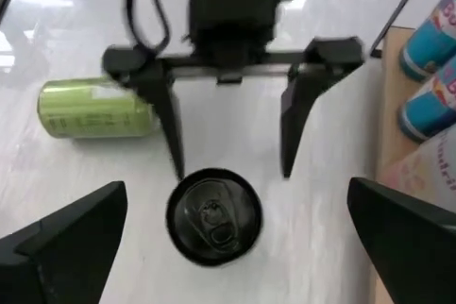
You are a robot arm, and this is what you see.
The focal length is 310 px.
With y measured upward from the image's bottom edge, is the y of the green can near x=88, y=109 greater than the y of the white can near x=455, y=172?
yes
Reading this image like a line of English text, which would you reach first, the green can near x=88, y=109 or the white can near x=455, y=172?
the green can
In this photo, which edge of the white can near x=455, y=172 faces toward the green can near x=88, y=109: right or left?
left
If the camera were focused on the green can near x=88, y=109, would switching to the white can near x=455, y=172 mean focusing farther away?
no
